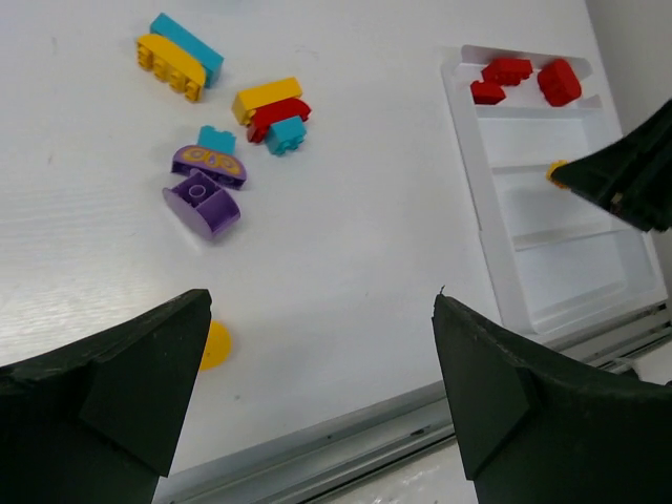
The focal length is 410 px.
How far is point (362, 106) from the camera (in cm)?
47.1
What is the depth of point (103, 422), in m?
0.083
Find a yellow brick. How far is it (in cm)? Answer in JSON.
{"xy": [248, 100], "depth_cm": 38.1}
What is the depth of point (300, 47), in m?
0.450
